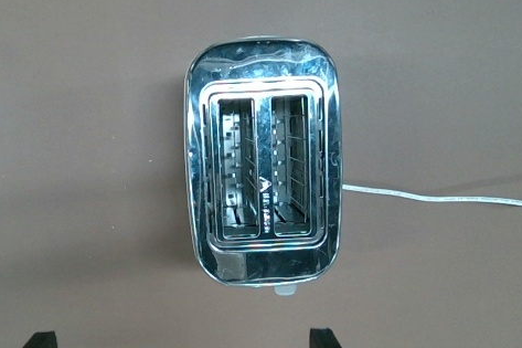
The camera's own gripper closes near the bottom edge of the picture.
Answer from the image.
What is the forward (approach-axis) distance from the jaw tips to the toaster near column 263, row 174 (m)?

0.264 m ahead.

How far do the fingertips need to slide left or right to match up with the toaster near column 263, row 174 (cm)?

It's 6.3 cm right.

